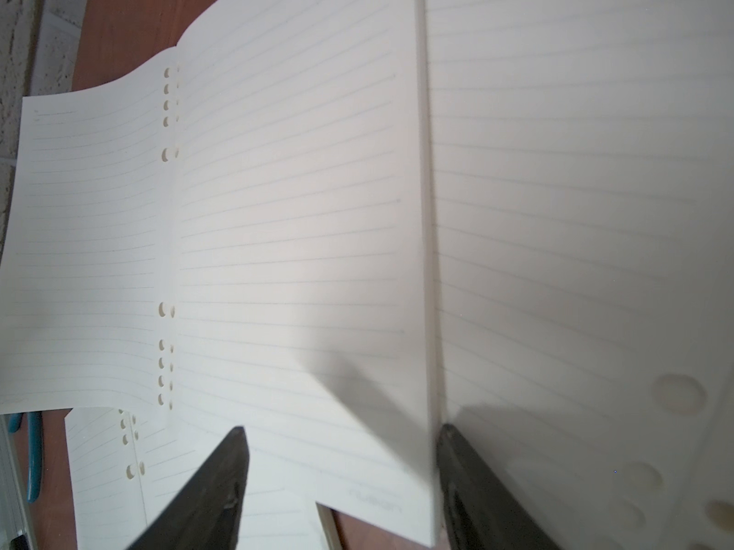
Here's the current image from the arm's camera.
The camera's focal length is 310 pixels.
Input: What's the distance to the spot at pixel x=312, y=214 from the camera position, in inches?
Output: 4.6
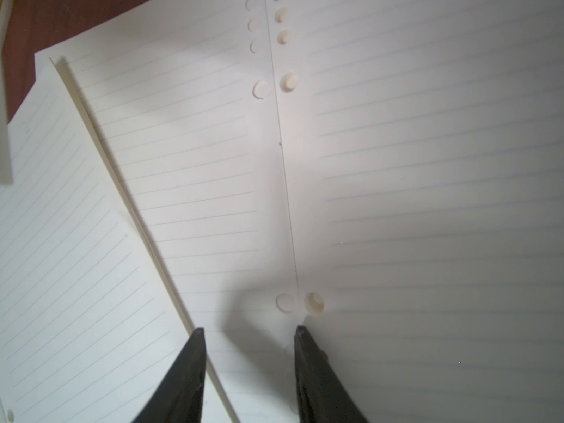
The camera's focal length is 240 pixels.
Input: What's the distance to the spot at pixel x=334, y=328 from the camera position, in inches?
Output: 3.7
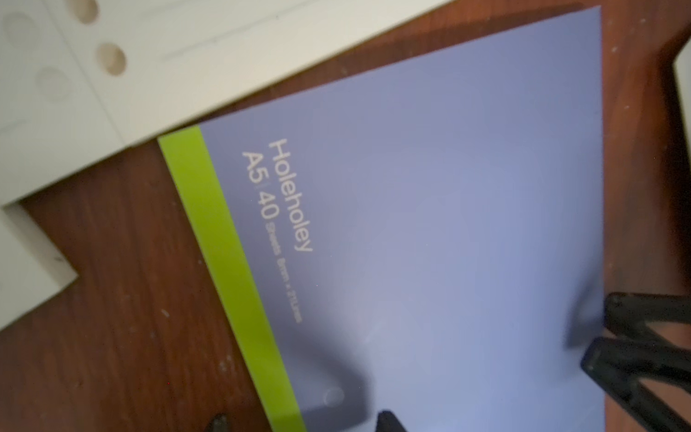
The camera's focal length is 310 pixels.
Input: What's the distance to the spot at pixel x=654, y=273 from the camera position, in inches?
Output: 6.6
